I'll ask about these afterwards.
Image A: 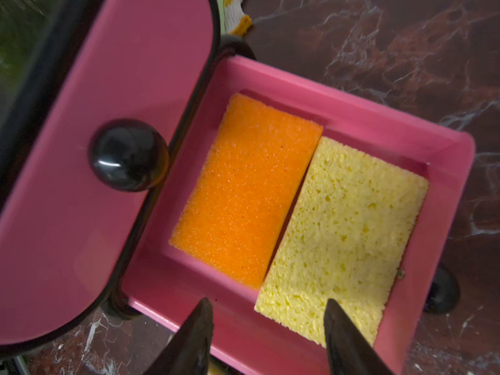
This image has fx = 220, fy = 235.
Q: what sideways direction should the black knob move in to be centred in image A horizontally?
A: right
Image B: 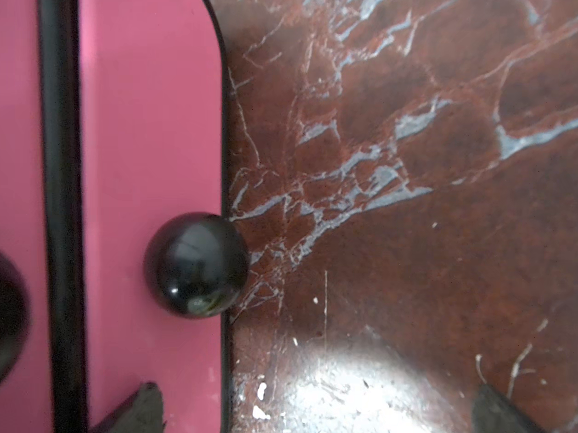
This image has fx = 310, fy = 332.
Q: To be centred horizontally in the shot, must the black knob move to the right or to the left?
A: right
